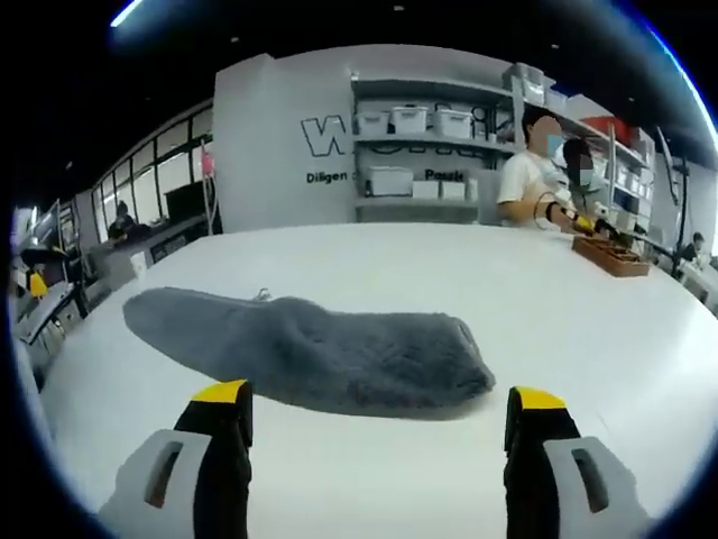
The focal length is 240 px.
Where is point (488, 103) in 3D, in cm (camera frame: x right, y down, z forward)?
(128.5, -194.6, 184.6)

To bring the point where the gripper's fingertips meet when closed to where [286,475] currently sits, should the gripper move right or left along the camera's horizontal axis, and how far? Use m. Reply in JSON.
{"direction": "left", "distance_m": 0.085}

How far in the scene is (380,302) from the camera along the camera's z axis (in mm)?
399

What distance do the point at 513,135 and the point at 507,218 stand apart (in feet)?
6.509

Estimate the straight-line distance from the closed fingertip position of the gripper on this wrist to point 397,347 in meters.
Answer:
0.162

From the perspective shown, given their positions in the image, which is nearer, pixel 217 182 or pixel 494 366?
pixel 494 366

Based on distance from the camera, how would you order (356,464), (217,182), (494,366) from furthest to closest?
(217,182) > (494,366) > (356,464)

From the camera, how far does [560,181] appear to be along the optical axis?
830 millimetres

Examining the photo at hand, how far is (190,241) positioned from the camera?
2033 millimetres

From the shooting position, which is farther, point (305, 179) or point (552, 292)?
point (305, 179)

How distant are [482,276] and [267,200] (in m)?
2.612

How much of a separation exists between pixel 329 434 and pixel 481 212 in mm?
1429

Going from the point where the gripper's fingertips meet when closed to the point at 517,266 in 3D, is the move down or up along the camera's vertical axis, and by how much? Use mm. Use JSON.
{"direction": "up", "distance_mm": 90}

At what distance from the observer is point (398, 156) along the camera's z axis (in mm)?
2282

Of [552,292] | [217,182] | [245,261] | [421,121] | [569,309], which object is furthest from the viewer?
[217,182]

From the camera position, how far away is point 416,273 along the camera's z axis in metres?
0.498

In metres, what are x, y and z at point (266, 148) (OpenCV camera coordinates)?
(-1.185, -1.479, 2.188)

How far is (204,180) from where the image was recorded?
2024 millimetres

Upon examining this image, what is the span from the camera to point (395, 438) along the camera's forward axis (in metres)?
0.183

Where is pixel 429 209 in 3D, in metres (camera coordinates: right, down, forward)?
(0.622, -0.770, 2.456)

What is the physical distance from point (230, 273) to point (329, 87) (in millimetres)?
2500

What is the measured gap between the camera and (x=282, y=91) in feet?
6.151

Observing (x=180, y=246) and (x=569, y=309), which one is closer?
(x=569, y=309)

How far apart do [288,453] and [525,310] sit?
40.6 cm

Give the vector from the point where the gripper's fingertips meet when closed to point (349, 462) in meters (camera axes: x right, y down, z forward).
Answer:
(-0.031, 0.102, 0.034)

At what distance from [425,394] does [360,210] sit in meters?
2.425

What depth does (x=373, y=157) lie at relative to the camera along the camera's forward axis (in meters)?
2.288
